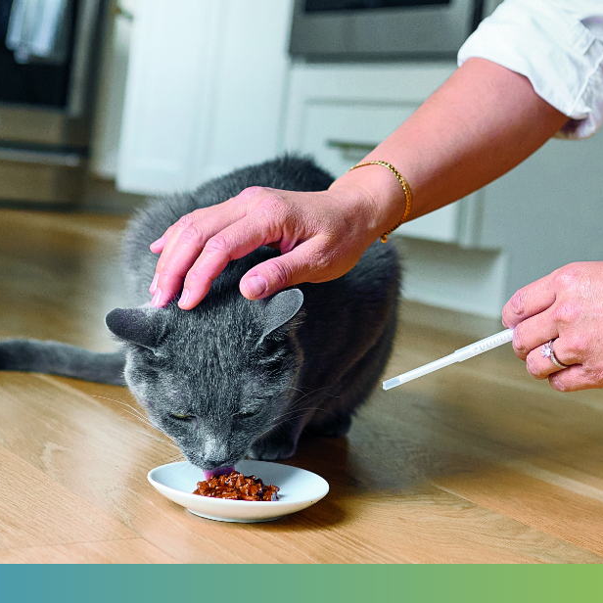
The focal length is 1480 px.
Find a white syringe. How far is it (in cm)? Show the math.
Pixel: (453, 357)
Opposite edges: (380, 388), (514, 332)
Size in the image = sqrt((514 - 380)**2 + (388 - 332)**2) = 145 px
Real size ~ 9.1 cm
Distance = focal length * real size / size in the image = 1480 * 9.1 / 145 = 92.9 cm
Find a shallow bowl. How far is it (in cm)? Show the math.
Pixel: (241, 510)
Opposite edges: (148, 481), (328, 493)
Size in the image = sqrt((328 - 148)**2 + (493 - 481)**2) = 180 px
Real size ~ 11.8 cm
Distance = focal length * real size / size in the image = 1480 * 11.8 / 180 = 97.0 cm
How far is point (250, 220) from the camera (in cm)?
92.6
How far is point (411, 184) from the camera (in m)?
1.044
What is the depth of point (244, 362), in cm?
95.6
